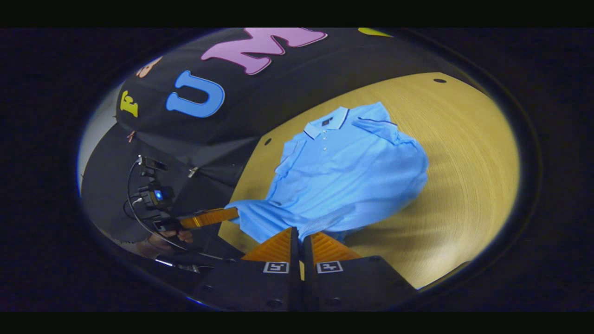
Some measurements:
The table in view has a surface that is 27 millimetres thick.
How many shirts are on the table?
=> One
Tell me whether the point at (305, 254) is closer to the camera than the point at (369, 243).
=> Yes.
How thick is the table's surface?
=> The table's surface is 27 millimetres thick.
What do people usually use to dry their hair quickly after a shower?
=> A hair dryer
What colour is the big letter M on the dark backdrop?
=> Pink
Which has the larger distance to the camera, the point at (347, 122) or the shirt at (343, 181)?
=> point at (347, 122)
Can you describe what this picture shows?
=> A robot gripper's view of a light blue collared shirt lying on a wooden table, with colourful letters on a black cloth behind it.
